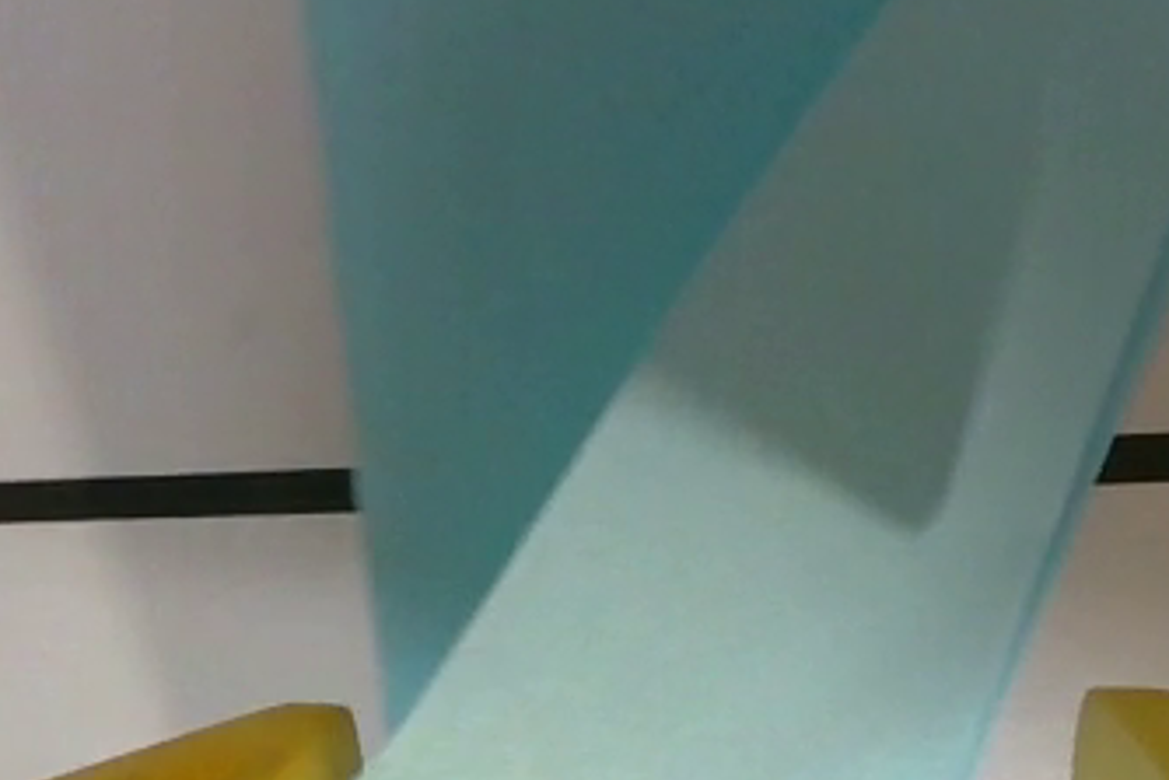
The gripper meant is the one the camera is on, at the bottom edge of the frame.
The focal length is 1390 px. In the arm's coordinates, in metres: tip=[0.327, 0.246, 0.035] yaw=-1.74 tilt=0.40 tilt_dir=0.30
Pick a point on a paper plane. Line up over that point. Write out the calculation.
Paper plane: pixel (859, 393)
Where the gripper would land: (754, 664)
Gap right in the picture ≈ 0.009 m
Gap up in the picture ≈ 0.023 m
Picture right, in the arm's axes = (cos(yaw), sin(yaw)) = (cos(-1.74), sin(-1.74)) = (-0.168, -0.986)
Picture up, in the arm's axes = (-sin(yaw), cos(yaw)) = (0.986, -0.168)
Move = gap right · picture right + gap up · picture up = 0.009 · (-0.168, -0.986) + 0.023 · (0.986, -0.168) = (0.021, -0.013) m
Target = tip + move = (0.327, 0.246) + (0.021, -0.013) = (0.348, 0.233) m
Length of the move = √(0.021² + (-0.013)²) = 0.025 m
Lined up to begin with (within 0.02 m)? 0.025 ≥ 0.02, so no
